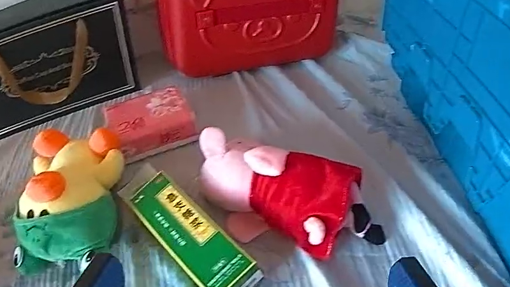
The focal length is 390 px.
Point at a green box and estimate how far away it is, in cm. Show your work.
Pixel: (190, 240)
Opposite edges: (169, 256), (210, 216)
Span in pixels = √((210 − 169)² + (256 − 216)²) = 57 px
Actual span ≈ 5.7 cm
Distance from the camera = focal length × actual span / span in pixels = 390 × 5.7 / 57 = 39.0 cm
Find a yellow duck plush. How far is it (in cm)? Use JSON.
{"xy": [69, 201], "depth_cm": 37.2}
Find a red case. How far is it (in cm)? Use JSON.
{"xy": [248, 4], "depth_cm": 56.3}
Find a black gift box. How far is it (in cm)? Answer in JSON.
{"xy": [47, 61], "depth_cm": 51.6}
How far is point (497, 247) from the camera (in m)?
0.408
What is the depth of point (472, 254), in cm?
40.4
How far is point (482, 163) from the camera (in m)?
0.374
